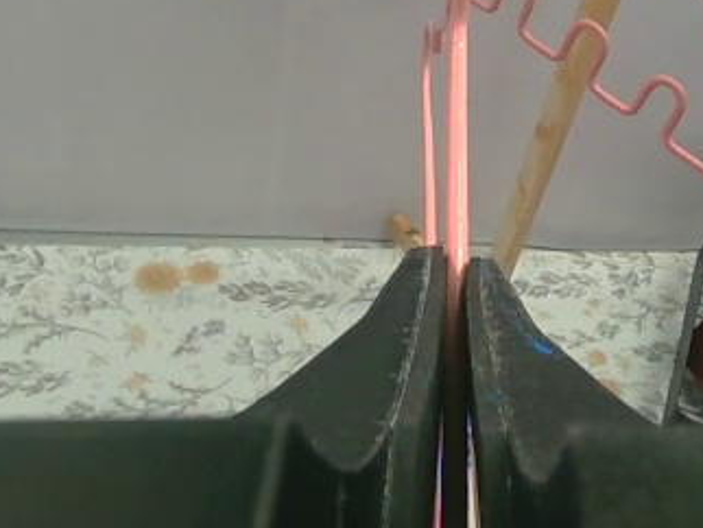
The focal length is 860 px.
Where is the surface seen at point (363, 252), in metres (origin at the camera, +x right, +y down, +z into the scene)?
(0.014, -0.013, 0.871)

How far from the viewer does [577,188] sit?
2.850 ft

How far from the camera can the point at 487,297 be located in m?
0.12

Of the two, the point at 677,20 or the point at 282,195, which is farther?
the point at 282,195

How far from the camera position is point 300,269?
2.771 ft

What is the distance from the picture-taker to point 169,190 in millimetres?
839

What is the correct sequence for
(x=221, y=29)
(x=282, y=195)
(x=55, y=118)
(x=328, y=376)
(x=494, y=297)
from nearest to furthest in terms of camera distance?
(x=328, y=376) < (x=494, y=297) < (x=221, y=29) < (x=55, y=118) < (x=282, y=195)

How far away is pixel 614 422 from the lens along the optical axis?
0.257ft

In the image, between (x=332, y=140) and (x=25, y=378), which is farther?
(x=332, y=140)

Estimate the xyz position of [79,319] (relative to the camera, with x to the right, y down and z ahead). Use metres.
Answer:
(-0.229, 0.045, 0.774)

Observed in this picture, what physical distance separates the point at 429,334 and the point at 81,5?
2.178 feet

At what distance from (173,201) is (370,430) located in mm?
794

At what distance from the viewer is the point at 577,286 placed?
34.39 inches

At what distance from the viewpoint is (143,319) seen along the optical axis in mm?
781

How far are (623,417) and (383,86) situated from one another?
2.343 ft

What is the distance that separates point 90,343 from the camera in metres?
0.76

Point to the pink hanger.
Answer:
[461,75]

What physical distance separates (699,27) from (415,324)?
74.0 centimetres
